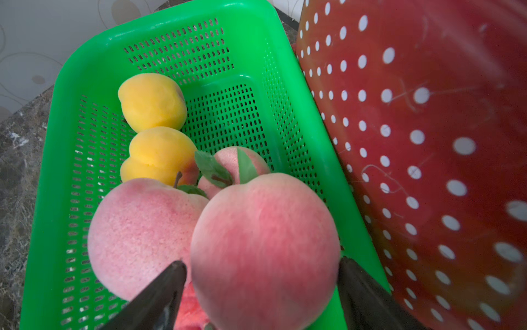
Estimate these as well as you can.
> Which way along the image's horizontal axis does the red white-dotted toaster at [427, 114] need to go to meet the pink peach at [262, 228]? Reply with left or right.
left
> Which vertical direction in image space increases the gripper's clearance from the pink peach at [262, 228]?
down
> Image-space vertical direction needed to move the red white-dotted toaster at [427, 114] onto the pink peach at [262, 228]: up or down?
down
